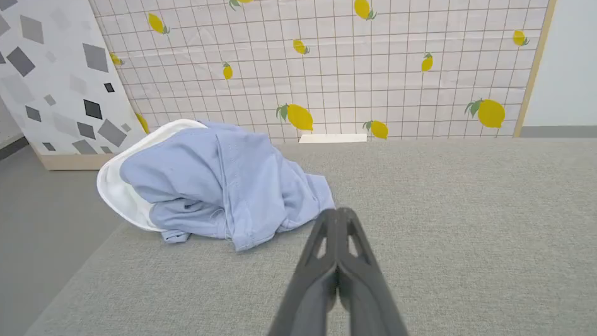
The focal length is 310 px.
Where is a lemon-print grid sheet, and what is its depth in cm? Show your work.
Pixel: (391, 60)
Endpoints: (114, 61), (533, 61)
Size in the image = 533 − 114 = 419 px
Real size ≈ 123.3 cm
Depth = focal length × real size ÷ size in the image = 310 × 123.3 ÷ 419 = 91.2 cm
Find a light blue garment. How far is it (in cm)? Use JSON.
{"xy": [229, 192], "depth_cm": 32.4}
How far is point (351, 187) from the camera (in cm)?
37.5
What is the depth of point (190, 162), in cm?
31.2
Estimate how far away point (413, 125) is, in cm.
97.0
